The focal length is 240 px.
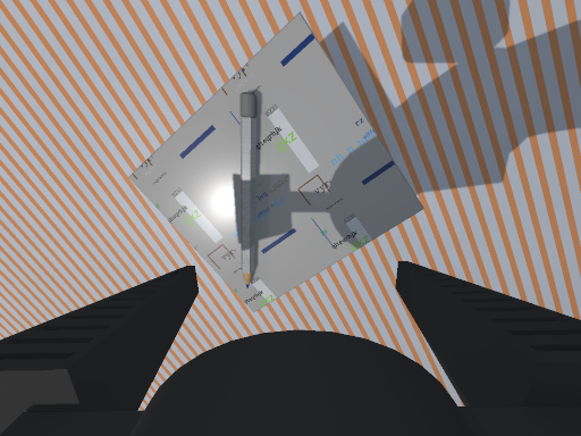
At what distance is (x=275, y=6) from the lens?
0.17 meters

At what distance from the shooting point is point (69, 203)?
0.23 m

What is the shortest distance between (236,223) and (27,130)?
22.5 centimetres

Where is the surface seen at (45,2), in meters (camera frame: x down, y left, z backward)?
(-0.161, 0.183, -0.178)

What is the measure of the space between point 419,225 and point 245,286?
157 millimetres

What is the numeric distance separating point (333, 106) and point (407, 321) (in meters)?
0.23

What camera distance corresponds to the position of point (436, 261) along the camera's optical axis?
218 mm

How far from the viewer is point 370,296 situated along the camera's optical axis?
23.5cm

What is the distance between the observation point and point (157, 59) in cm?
18.4

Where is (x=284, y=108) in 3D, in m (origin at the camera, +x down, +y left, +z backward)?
(-0.056, 0.003, -0.122)

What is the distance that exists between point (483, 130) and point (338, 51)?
12.6 centimetres

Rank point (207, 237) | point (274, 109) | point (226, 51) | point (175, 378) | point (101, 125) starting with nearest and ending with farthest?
point (175, 378), point (274, 109), point (207, 237), point (226, 51), point (101, 125)

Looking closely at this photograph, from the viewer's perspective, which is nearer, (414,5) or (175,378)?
(175,378)

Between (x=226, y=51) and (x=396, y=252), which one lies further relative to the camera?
(x=396, y=252)

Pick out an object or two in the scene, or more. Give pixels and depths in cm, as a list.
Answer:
- box (297, 172): 13.1 cm
- pencil (247, 182): 12.7 cm

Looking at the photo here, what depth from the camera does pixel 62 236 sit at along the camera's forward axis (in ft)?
0.79

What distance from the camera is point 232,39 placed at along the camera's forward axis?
17.6 centimetres

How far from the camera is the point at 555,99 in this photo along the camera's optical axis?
17.2 cm
